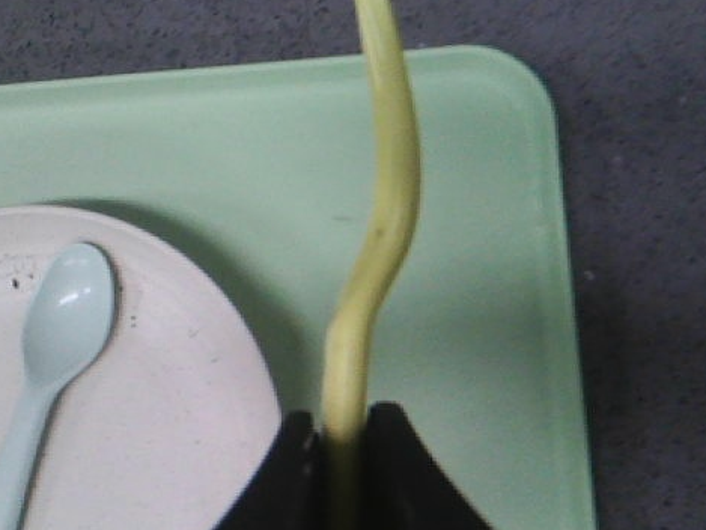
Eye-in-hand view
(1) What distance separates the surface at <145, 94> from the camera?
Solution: Looking through the camera, the surface at <145, 94> is about 30.3 cm away.
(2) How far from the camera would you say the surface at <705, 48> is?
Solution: From the viewpoint of this photo, the surface at <705, 48> is 30.2 cm away.
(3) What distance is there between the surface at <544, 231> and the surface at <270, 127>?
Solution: distance from the surface at <544, 231> to the surface at <270, 127> is roughly 11.6 cm
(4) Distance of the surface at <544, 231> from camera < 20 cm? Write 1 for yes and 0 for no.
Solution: 0
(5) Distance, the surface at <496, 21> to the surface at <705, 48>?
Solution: As the crow flies, the surface at <496, 21> to the surface at <705, 48> is 8.3 cm.
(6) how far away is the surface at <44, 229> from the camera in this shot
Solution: The estimated depth of the surface at <44, 229> from the camera is 27.9 cm.
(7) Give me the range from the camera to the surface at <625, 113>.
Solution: From the viewpoint of this photo, the surface at <625, 113> is 29.8 cm away.
